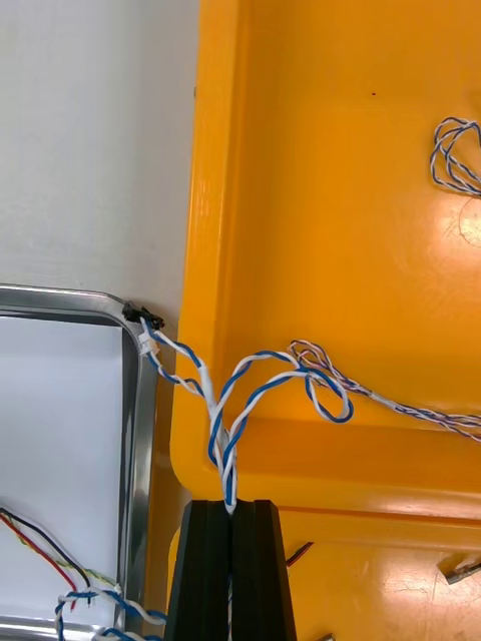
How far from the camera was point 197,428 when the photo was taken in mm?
186

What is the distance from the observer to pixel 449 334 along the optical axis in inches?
9.59

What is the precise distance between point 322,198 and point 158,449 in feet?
0.618

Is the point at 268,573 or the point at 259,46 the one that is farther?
the point at 259,46

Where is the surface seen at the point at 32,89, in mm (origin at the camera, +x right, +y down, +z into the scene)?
(-118, -137, 231)

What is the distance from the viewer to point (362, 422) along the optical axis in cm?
25.1

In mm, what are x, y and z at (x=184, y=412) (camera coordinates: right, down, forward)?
(-22, 43, 186)

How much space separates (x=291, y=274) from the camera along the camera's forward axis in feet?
0.790

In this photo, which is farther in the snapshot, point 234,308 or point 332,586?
point 332,586

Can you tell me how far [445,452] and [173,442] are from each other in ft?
0.524

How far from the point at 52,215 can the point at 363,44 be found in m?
0.208

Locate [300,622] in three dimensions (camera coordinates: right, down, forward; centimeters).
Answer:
(4.7, 20.9, 26.9)

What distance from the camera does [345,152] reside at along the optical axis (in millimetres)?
232

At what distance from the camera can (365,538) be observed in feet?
0.633

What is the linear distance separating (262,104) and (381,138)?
7.3cm

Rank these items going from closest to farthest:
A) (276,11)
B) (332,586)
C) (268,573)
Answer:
(268,573) → (276,11) → (332,586)

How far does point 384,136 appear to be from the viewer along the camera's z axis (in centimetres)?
23.0

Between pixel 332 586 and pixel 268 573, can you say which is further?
pixel 332 586

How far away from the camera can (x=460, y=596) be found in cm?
26.6

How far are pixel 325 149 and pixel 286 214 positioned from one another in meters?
0.044

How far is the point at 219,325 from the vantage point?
189 mm

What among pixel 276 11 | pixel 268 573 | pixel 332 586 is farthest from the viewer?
pixel 332 586

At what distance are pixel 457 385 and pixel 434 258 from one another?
0.266ft
